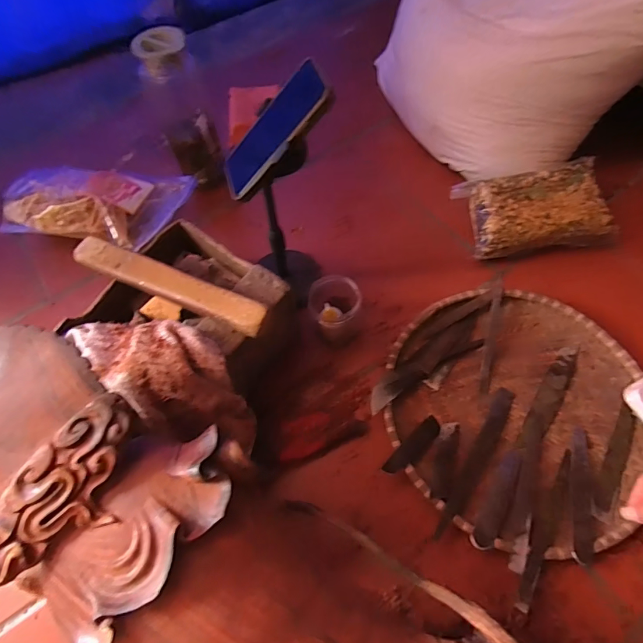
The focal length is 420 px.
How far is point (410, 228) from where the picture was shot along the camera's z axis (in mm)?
733

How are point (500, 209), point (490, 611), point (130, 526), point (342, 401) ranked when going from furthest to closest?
point (500, 209) > point (342, 401) > point (490, 611) > point (130, 526)

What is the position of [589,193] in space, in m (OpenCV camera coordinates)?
(0.419, -0.200, 0.661)

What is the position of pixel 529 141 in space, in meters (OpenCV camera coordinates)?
(0.335, -0.289, 0.680)

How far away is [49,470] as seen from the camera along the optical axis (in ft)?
1.021

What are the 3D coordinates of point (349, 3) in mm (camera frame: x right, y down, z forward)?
(74, -847, 1125)

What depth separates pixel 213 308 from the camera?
481 mm

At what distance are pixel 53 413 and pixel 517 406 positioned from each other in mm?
527

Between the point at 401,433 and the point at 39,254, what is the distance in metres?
0.704

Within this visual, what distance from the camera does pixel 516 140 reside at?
2.242 feet

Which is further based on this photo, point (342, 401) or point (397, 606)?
point (342, 401)

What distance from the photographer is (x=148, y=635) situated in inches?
11.27

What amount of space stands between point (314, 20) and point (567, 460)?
45.82 inches

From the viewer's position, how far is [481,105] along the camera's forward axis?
0.688 m

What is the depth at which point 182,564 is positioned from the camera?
0.299 m

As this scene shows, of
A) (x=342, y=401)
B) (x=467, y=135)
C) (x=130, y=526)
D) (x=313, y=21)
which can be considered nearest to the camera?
(x=130, y=526)

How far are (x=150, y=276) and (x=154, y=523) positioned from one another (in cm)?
30.8

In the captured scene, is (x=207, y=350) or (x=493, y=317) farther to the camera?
(x=493, y=317)

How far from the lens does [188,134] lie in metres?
0.696

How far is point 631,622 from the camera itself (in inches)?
17.90

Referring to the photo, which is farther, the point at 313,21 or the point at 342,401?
the point at 313,21

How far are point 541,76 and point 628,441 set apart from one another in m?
0.528

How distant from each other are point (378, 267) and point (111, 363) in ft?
1.412
